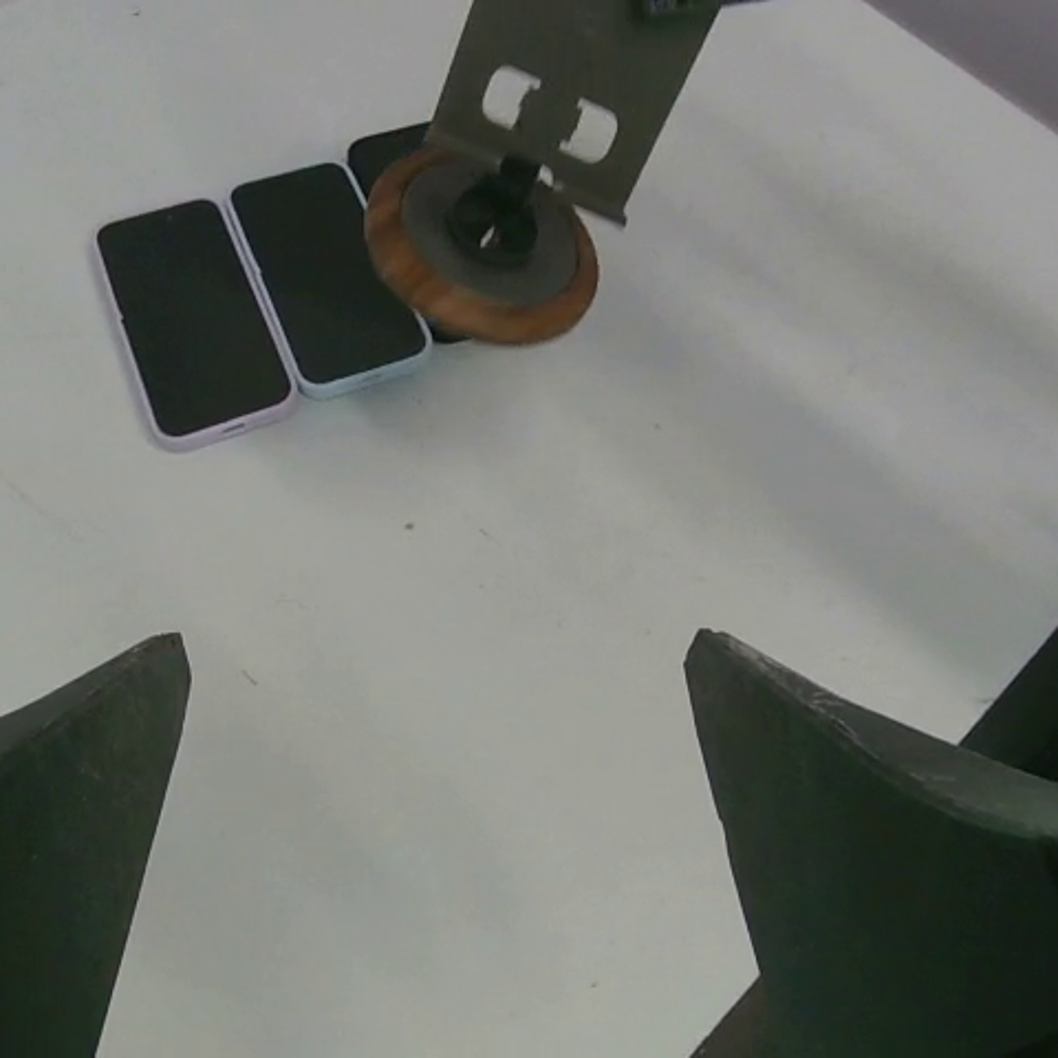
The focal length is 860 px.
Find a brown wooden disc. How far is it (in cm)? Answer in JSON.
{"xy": [441, 298], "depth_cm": 31.2}
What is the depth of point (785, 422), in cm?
47.3
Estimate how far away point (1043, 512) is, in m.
0.463
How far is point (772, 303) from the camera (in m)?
0.507
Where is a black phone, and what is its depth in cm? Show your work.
Location: (210, 369)
Edge pixels: (129, 345), (257, 297)
Size in the image = √((257 − 129)² + (345 − 297)²) = 137 px
True size ≈ 7.2 cm
Depth = focal length × true size ÷ size in the image = 860 × 7.2 ÷ 137 = 45.2 cm
